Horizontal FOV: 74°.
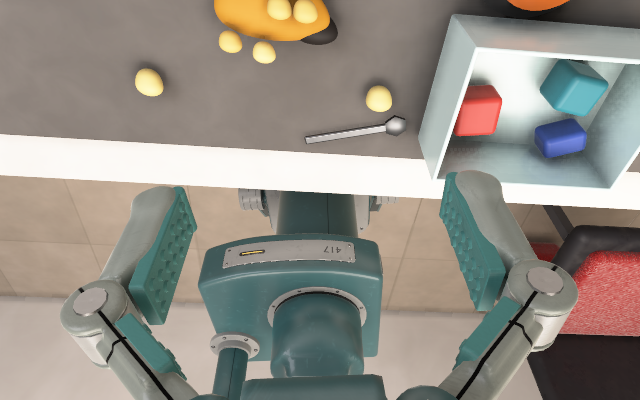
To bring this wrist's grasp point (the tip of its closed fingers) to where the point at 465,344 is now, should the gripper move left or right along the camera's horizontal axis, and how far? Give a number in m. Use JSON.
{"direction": "right", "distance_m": 0.027}

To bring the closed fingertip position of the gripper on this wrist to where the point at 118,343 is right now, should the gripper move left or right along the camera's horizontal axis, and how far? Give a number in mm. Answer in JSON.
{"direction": "left", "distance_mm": 37}

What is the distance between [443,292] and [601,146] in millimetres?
1651

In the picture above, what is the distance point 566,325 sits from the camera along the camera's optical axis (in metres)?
1.318

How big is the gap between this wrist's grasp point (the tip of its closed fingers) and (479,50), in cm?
33.9

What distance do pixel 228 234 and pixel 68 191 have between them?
0.621 m

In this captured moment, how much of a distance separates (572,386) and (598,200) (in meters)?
0.852

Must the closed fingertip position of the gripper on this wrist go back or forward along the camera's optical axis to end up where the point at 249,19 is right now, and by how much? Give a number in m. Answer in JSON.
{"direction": "forward", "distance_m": 0.305}

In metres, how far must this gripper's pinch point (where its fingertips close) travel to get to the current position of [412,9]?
0.410

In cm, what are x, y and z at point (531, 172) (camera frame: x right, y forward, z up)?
(25.7, 51.9, 3.3)

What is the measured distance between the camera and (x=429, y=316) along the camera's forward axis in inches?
84.98

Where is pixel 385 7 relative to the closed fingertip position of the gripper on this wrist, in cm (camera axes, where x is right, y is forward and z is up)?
(7.2, 33.9, 20.6)

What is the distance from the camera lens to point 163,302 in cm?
9.9

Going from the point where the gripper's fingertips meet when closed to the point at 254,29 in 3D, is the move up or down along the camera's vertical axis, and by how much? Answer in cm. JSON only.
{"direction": "up", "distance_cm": 17.3}

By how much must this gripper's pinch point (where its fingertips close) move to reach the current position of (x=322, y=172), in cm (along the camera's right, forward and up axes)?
(0.5, 50.5, 4.0)

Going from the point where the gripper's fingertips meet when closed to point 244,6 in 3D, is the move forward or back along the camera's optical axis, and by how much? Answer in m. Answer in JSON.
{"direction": "forward", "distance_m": 0.297}

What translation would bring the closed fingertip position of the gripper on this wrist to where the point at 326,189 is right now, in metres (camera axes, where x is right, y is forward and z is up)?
(0.011, 0.526, 0.015)

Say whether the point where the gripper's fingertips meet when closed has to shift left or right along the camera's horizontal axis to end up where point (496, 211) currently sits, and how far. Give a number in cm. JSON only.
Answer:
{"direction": "right", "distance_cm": 4.3}

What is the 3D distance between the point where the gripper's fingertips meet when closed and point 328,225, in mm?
675

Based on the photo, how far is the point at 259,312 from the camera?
2.329 ft
